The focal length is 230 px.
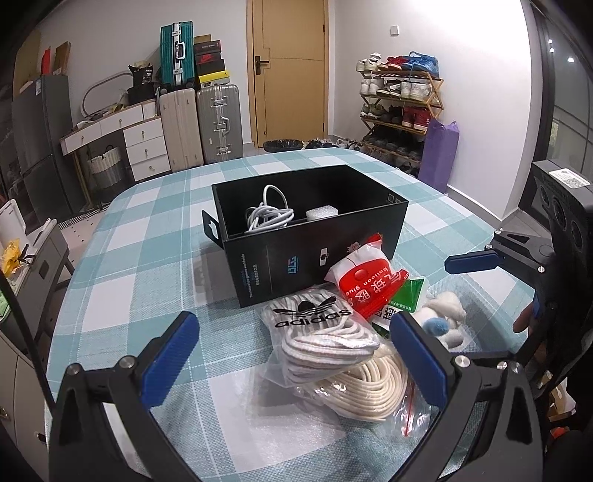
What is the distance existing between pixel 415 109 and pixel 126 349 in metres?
1.74

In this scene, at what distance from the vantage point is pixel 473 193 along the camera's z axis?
46.18 inches

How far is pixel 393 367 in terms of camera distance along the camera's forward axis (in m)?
0.13

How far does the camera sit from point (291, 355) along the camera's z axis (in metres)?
0.10

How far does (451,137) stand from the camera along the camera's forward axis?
1080mm

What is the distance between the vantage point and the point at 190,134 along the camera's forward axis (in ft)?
5.04

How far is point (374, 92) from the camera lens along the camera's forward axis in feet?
4.42

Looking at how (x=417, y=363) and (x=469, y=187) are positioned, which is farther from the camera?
(x=469, y=187)

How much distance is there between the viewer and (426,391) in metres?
0.07

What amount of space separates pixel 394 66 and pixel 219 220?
5.534 feet

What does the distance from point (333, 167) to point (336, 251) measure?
13.4 cm

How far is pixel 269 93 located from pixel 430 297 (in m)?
2.47

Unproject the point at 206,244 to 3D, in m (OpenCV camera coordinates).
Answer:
(-0.110, -0.003, 0.270)

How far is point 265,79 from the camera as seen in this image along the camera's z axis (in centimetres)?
187.5

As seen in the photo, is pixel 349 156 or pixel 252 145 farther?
pixel 252 145

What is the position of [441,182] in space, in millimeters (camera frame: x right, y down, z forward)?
(1006, -438, 1288)

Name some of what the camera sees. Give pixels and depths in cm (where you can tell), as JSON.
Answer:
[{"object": "door", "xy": [289, 71], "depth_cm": 190.0}, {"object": "clear bag", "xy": [371, 386]}, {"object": "shoe rack", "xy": [400, 108], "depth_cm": 134.8}, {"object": "green packet", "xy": [404, 300], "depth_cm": 16.6}, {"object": "black box", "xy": [315, 237], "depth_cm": 18.0}, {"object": "white cable", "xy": [267, 215]}]
